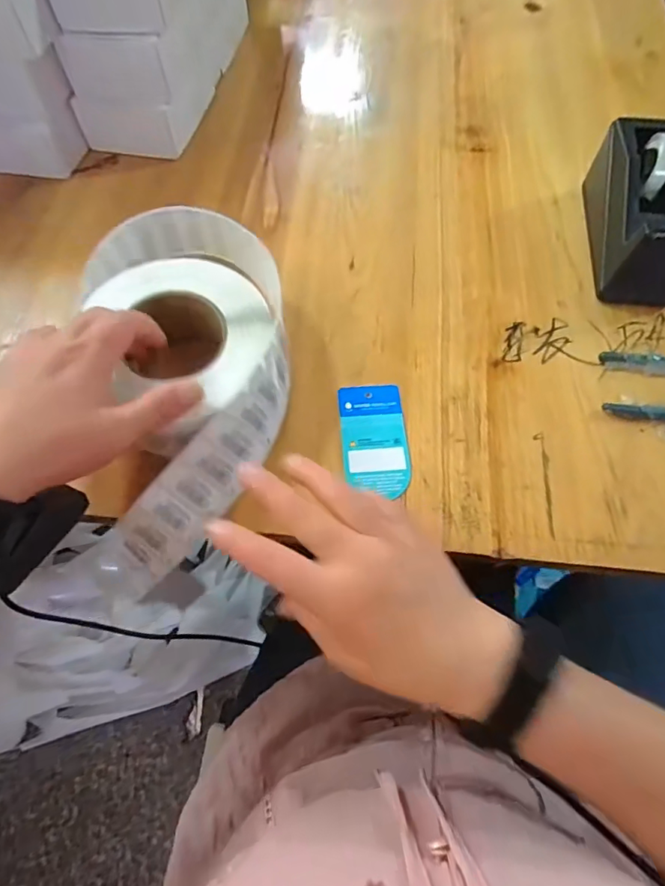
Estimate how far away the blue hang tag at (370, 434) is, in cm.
37.1
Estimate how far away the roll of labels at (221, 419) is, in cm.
36.9
